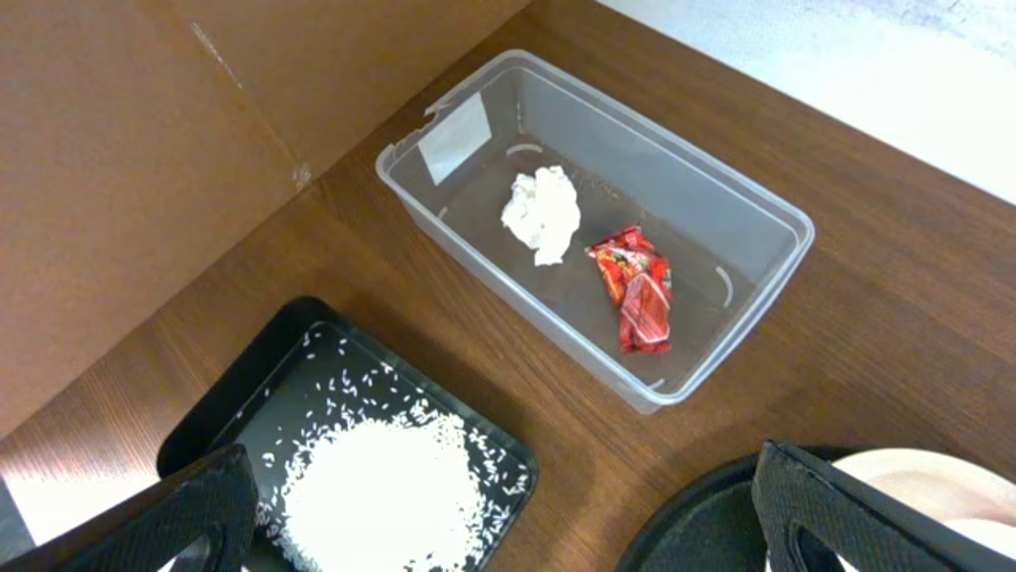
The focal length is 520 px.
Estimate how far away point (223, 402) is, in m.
0.44
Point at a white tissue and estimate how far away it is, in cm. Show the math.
Position in the image: (542, 215)
Opposite edges: (504, 224), (577, 209)
Size in the image = √((577 - 504)² + (224 - 209)²) = 75 px
Actual size ≈ 7.3 cm
Distance = focal length × actual size / size in the image = 520 × 7.3 / 75 = 50.6 cm
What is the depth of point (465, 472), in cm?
41.5
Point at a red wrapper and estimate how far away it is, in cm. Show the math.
Position in the image: (632, 267)
Opposite edges: (619, 232), (661, 352)
Size in the image = √((661 - 619)² + (352 - 232)²) = 127 px
Actual size ≈ 11.3 cm
Distance = focal length × actual size / size in the image = 520 × 11.3 / 127 = 46.3 cm
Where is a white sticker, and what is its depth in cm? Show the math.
Position in the image: (461, 134)
Opposite edges: (426, 165), (485, 112)
Size in the image = √((485 - 426)² + (165 - 112)²) = 79 px
Actual size ≈ 8.0 cm
Distance = focal length × actual size / size in the image = 520 × 8.0 / 79 = 52.7 cm
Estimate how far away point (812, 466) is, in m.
0.08
